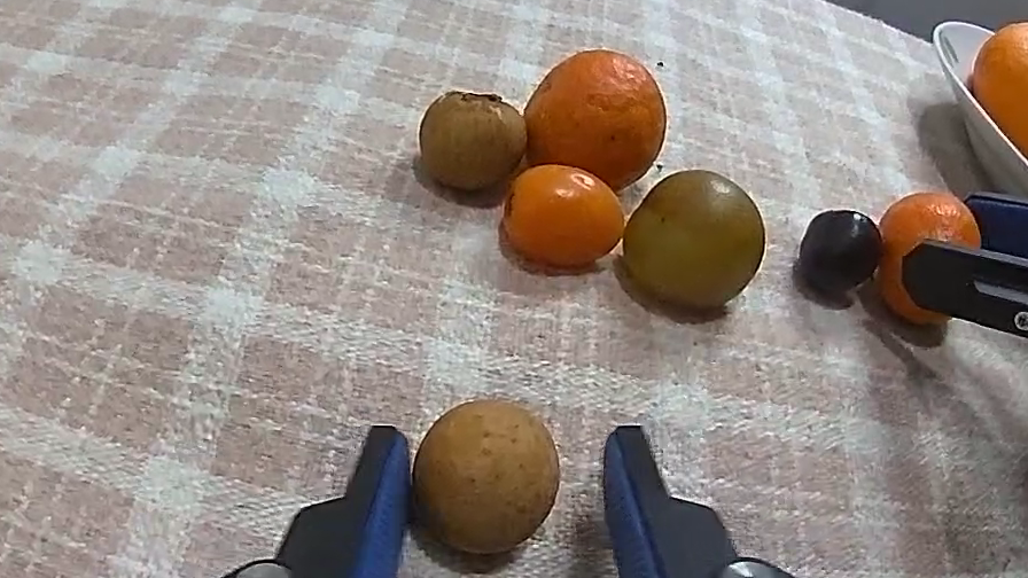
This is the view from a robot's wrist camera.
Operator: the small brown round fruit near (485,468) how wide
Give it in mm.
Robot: 24
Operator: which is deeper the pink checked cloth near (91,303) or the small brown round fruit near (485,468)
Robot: pink checked cloth
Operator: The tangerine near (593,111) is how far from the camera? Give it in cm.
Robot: 17.0
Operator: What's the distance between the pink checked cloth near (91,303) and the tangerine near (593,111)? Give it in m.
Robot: 0.125
